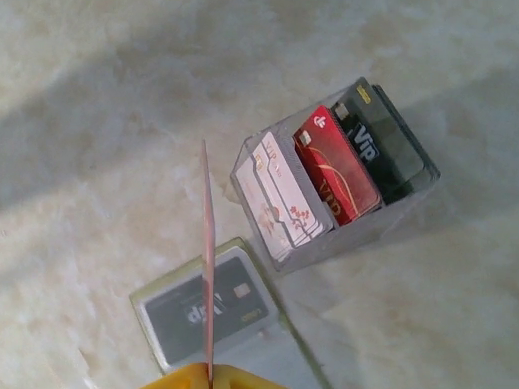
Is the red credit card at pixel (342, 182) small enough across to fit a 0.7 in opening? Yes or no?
no
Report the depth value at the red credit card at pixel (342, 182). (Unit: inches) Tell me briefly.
The red credit card at pixel (342, 182) sits 10.9 in from the camera.
